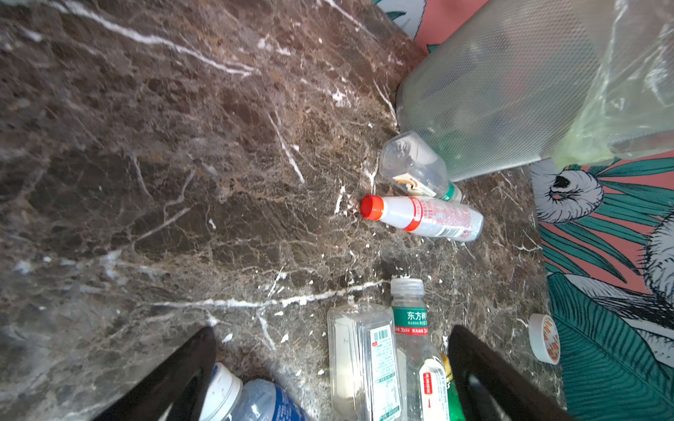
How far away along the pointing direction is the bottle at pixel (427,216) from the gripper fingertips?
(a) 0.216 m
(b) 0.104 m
(a)
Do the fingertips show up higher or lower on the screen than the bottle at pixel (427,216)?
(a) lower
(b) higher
(a)
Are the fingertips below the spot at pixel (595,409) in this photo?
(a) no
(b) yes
(a)
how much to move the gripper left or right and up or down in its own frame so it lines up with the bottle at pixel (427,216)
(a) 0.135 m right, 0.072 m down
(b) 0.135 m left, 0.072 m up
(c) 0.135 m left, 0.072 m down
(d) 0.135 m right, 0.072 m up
(a)
